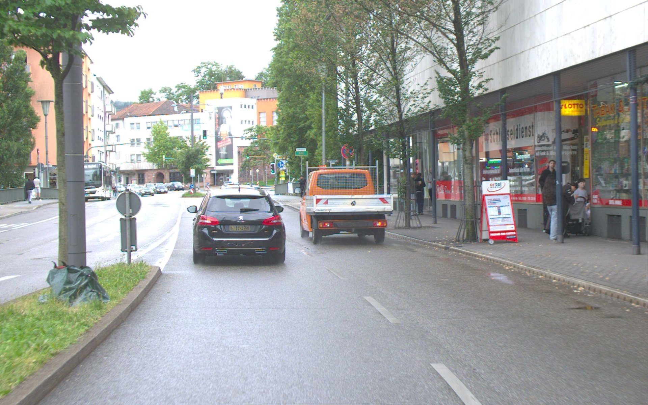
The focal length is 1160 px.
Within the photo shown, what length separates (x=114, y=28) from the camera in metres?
13.4

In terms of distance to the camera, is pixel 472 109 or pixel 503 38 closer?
pixel 472 109

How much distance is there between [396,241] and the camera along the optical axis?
29.0 meters

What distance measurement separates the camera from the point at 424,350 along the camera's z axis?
1095cm

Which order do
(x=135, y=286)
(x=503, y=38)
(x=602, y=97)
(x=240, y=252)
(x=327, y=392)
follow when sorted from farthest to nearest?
1. (x=503, y=38)
2. (x=602, y=97)
3. (x=240, y=252)
4. (x=135, y=286)
5. (x=327, y=392)

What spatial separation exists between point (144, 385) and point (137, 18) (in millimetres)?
5581

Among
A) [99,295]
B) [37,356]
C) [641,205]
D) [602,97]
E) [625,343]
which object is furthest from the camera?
[602,97]

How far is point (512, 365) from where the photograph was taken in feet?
33.1

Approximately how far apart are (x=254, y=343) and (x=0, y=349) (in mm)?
2967

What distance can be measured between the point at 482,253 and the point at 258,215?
215 inches

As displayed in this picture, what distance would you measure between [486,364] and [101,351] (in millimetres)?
3478

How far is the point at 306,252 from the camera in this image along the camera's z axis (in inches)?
1026

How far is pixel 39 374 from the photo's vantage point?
8588 millimetres

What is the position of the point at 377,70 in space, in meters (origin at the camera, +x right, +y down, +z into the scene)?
(2.11, -4.84, 43.92)

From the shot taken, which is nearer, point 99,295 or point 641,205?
point 99,295

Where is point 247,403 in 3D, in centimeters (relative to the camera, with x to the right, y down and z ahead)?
(-52, 143, 812)

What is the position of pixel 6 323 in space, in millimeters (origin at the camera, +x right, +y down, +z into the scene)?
(-3054, 1202, 11206)

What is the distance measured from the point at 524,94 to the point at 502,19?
9.05 ft

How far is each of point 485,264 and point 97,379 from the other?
13.8 metres

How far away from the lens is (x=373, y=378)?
9160 millimetres

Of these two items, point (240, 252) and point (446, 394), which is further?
point (240, 252)

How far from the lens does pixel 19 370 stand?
8383mm

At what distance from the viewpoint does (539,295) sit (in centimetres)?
1629
